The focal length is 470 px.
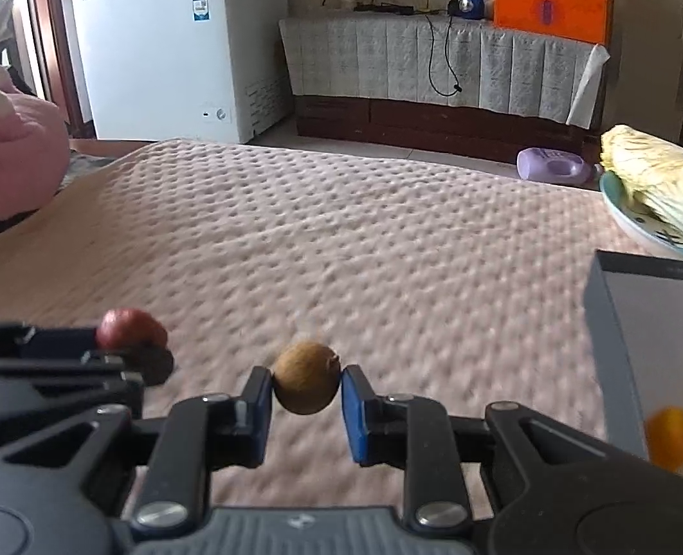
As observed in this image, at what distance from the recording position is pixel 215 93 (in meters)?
1.708

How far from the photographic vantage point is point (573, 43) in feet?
4.358

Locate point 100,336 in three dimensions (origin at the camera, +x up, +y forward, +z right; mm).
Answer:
(-29, 204, -113)

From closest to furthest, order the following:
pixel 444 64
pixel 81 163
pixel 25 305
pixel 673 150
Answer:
1. pixel 25 305
2. pixel 673 150
3. pixel 81 163
4. pixel 444 64

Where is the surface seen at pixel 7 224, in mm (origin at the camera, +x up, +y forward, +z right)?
(52, 394, -336)

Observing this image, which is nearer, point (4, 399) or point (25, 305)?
point (4, 399)

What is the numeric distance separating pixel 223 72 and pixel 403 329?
5.364 ft

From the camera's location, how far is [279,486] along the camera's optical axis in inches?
8.36

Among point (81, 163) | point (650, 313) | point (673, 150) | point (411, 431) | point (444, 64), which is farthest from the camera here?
point (444, 64)

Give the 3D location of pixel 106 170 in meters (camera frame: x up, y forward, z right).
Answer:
(0.128, 0.516, -0.282)

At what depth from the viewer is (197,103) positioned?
1.759 metres

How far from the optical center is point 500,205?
0.436 meters

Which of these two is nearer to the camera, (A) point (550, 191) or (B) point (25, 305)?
(B) point (25, 305)

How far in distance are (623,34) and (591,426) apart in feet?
6.480

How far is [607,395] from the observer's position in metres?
0.235

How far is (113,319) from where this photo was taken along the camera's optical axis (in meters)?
0.206

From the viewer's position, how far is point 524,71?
146.7cm

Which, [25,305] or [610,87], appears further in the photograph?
[610,87]

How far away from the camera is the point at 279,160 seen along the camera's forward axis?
1.763 feet

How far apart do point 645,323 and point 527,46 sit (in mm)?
1447

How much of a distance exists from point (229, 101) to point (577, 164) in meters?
1.306

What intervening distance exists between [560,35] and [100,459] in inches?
68.71

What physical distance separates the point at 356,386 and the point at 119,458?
62 millimetres
